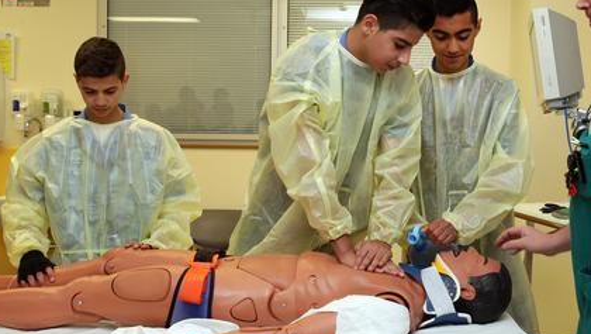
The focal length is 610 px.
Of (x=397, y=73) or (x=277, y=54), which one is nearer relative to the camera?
(x=397, y=73)

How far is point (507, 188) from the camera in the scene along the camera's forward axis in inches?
71.7

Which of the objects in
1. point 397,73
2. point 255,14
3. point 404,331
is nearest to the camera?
point 404,331

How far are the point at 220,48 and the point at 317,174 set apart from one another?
2533 mm

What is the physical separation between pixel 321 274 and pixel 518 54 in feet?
8.17

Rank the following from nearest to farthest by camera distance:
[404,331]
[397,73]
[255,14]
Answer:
1. [404,331]
2. [397,73]
3. [255,14]

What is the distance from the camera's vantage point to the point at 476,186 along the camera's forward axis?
191 cm

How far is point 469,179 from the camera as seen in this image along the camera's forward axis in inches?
77.7

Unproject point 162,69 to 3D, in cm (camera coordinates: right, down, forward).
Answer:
(-87, -64, 406)

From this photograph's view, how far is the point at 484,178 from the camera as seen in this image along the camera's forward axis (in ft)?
6.07

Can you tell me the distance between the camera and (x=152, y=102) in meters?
4.09

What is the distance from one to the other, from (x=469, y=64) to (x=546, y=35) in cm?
42

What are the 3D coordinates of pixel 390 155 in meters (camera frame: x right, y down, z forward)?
(0.29, -0.03, 1.81)

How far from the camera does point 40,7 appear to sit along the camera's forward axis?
408cm

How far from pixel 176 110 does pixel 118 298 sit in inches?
98.0

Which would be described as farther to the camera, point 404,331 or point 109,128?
point 109,128

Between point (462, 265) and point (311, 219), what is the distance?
464mm

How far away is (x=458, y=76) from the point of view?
6.54 ft

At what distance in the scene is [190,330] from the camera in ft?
5.21

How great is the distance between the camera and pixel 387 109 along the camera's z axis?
1828mm

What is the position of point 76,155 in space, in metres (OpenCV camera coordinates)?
(-0.71, -0.04, 2.07)

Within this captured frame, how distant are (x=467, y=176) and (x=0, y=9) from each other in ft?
11.3
